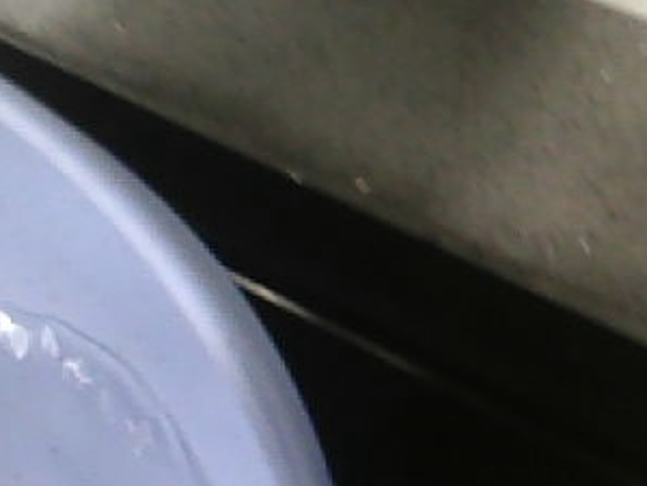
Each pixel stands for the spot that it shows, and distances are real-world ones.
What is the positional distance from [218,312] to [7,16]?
335mm

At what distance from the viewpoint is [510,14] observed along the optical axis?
38.6 centimetres

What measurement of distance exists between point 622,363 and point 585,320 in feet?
0.058

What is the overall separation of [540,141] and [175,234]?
9.82 inches

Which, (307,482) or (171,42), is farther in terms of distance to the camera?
(171,42)

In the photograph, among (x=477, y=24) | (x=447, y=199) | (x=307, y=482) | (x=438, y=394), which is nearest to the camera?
(x=307, y=482)

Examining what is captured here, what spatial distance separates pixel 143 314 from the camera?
14.6 cm

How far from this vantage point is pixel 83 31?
421 mm

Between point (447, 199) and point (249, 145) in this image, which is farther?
point (249, 145)

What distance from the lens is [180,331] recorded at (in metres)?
0.143

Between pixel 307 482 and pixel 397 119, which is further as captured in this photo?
pixel 397 119

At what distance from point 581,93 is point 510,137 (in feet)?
0.095

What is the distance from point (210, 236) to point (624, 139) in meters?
0.146

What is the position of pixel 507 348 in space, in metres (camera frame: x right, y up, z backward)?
(0.059, -0.034, -0.333)

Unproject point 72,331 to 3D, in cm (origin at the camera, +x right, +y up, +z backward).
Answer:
(-3.7, -1.3, -15.7)

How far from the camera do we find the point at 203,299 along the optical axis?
5.20 inches

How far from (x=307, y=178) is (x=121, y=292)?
0.234 metres

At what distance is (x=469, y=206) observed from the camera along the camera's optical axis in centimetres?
36.0

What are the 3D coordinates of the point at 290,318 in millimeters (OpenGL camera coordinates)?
(-11, -25, -352)

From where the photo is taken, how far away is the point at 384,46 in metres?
0.392

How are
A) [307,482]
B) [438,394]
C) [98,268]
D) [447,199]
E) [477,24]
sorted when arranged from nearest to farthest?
[307,482], [98,268], [438,394], [447,199], [477,24]

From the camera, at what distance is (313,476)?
0.119m

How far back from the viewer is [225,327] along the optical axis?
5.12 inches
